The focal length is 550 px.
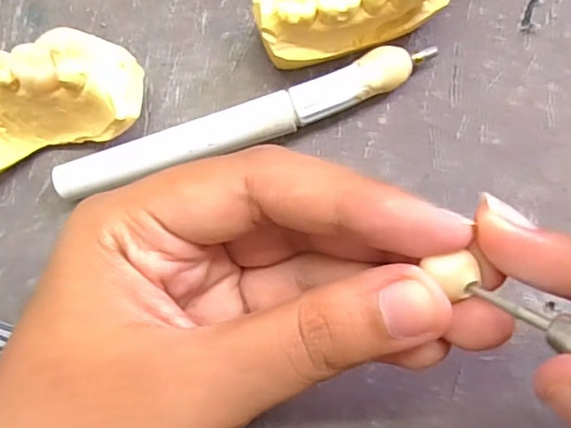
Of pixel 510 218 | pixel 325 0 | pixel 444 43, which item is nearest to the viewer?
pixel 510 218

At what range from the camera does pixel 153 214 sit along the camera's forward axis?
0.117 m

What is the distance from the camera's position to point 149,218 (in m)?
0.117

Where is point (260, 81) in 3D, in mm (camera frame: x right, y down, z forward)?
(-8, -40, 167)

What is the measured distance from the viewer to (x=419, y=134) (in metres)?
0.163

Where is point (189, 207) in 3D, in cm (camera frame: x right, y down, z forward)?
(-2.0, -0.1, 11.6)

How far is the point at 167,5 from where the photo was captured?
170 millimetres

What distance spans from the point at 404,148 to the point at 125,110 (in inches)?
3.16

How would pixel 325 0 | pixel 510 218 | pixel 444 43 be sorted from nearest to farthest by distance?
pixel 510 218, pixel 325 0, pixel 444 43

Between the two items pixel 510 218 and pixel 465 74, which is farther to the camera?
pixel 465 74

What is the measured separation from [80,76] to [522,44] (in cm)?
12.4

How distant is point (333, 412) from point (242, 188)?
0.083 metres

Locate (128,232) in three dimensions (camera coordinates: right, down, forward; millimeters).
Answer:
(-34, 4, 118)

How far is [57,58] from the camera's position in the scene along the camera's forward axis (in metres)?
0.147

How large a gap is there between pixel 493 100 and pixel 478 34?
20 millimetres

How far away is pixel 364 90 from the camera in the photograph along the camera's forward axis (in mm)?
155

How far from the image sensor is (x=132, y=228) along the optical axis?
0.386 feet

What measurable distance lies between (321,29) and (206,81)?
0.040 meters

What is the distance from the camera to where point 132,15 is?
172 millimetres

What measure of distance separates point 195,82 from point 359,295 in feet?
0.305

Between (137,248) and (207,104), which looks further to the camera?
(207,104)

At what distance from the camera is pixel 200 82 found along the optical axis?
0.169 meters

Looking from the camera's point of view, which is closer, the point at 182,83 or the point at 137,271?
the point at 137,271
